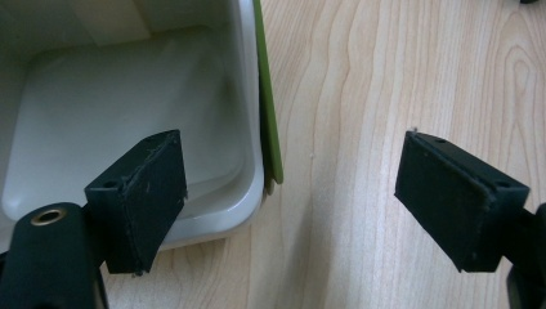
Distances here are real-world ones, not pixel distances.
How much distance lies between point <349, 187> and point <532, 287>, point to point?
That's roughly 9.8 centimetres.
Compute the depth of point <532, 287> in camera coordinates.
6.1 centimetres from the camera.
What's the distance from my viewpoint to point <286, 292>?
About 13.5 centimetres from the camera.
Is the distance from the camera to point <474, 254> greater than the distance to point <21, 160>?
Nope.
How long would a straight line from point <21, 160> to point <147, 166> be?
13.8 centimetres
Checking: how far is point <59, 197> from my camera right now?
Around 15.2 centimetres.
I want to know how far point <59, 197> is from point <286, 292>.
Roughly 13.2 centimetres.
